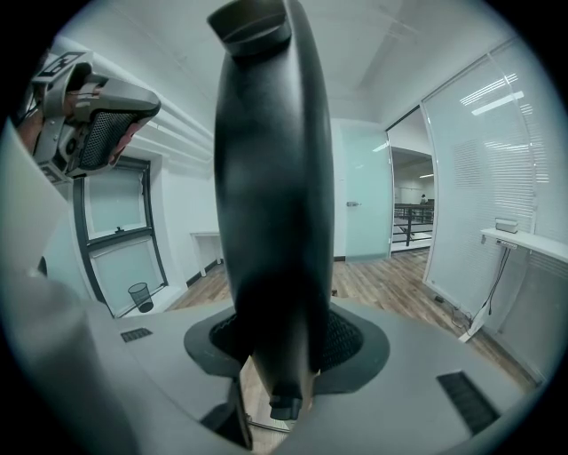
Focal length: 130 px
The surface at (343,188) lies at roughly 200.5 cm from the camera.
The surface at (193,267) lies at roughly 180.0 cm from the camera.
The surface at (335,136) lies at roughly 186.6 cm from the camera.
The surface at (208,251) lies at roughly 220.6 cm from the camera.
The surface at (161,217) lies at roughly 129.6 cm from the camera.
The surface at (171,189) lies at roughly 137.6 cm from the camera.
